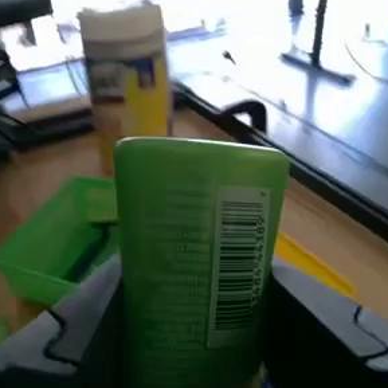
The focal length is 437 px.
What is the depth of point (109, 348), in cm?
7.8
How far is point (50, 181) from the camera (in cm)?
60.6
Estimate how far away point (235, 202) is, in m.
0.08
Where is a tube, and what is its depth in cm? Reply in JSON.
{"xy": [199, 255], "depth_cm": 8.2}
